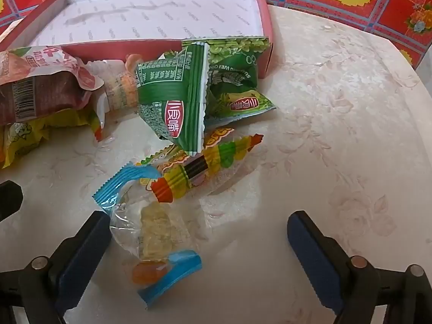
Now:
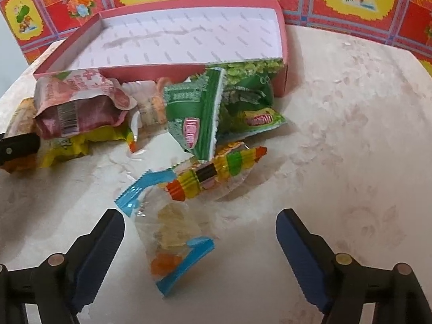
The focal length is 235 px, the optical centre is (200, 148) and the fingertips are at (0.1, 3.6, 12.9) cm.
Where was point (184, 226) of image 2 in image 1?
[170, 230]
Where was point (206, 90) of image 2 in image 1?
[189, 68]
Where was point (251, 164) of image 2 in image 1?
[242, 154]
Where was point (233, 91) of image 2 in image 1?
[216, 71]
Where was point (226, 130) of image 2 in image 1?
[208, 114]
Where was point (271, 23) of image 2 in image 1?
[248, 1]
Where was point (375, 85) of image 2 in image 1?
[358, 70]
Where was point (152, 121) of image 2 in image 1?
[120, 104]
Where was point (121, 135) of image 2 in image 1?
[85, 120]
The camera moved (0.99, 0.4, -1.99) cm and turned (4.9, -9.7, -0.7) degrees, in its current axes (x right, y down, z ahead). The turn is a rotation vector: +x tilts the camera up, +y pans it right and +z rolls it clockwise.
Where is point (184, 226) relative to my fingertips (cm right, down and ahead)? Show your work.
Same point in image 1: (170, 230)
Lens distortion: small
Without the rotation = (170, 230) rotated by (-4.9, 9.7, 0.7) degrees = (208, 252)
Disparity in y = 252 - 226 = 26 px
Pixels from centre = 252 - 148 = 104 px
Depth = (focal length * move down - pixels from centre * move ahead) / disparity = (235 * 0.4 - 104 * (-1.99)) / 26 = (94 - (-206.96)) / 26 = 300.96 / 26 = 11.6 cm
Right of the camera ~ -0.8 cm
Down from the camera ~ 4.0 cm
Offset = (right, down, depth) - fingertips = (-0.8, 4.0, 11.6) - (0.1, 3.6, 12.9) = (-0.9, 0.4, -1.3) cm
Between the fingers? yes
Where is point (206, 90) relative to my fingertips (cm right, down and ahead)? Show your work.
Same point in image 1: (189, 68)
Lens distortion: small
Without the rotation = (189, 68) rotated by (-4.9, 9.7, 0.7) degrees = (230, 90)
Disparity in x = 230 - 206 = 24 px
Pixels from centre = 230 - 200 = 30 px
Depth = (focal length * move right - pixels from centre * move ahead) / disparity = (235 * 0.99 - 30 * (-1.99)) / 24 = (232.65 - (-59.7)) / 24 = 292.35 / 24 = 12.2 cm
Right of the camera = (x - centre x) * depth / focal length = (206 - 200) * 12.2 / 235 = 0.3 cm
Down from the camera = (y - centre y) * depth / focal length = (90 - 148) * 12.2 / 235 = -3.0 cm
Offset = (right, down, depth) - fingertips = (0.3, -3.0, 12.2) - (0.1, 3.6, 12.9) = (0.2, -6.6, -0.7) cm
Between the fingers? no
